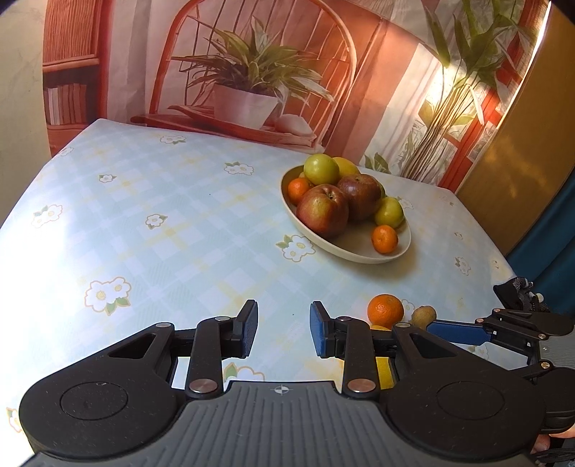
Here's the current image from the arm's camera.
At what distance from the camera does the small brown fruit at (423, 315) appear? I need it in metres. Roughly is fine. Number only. 0.26
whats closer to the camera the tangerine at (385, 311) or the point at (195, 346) point at (195, 346)
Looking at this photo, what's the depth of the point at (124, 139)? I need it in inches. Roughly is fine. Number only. 15
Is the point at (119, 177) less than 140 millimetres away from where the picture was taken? No.
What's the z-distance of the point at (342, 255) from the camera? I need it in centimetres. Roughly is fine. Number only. 29
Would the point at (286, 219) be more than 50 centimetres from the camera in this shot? No.
